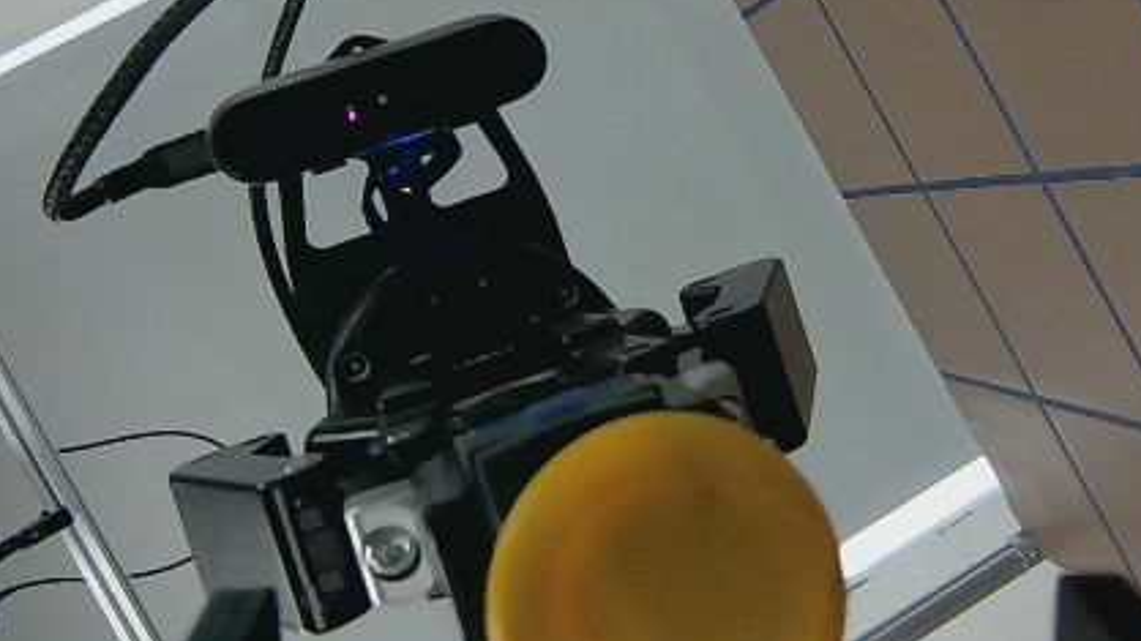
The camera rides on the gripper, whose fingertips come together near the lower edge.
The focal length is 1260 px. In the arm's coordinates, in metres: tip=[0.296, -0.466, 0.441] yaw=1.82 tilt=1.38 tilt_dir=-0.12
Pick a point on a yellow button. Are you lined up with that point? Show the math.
Yellow button: at (667, 598)
Where the gripper would land if lowered straight down: (804, 536)
Error right in the picture ≈ -0.003 m
Error up in the picture ≈ 0.002 m
Picture right, in the arm's axes = (cos(yaw), sin(yaw)) = (cos(1.82), sin(1.82)) = (-0.247, 0.969)
Picture up, in the arm's axes = (-sin(yaw), cos(yaw)) = (-0.969, -0.247)
Move = error right * picture right + error up * picture up = -0.003 * (-0.247, 0.969) + 0.002 * (-0.969, -0.247) = (-0.001, -0.003) m
Target = tip + move = (0.296, -0.466) + (-0.001, -0.003) = (0.295, -0.469) m
Length of the move = sqrt((-0.001)^2 + (-0.003)^2) = 0.003 m
Lined up (within 0.02 m)? 0.003 < 0.02, so yes
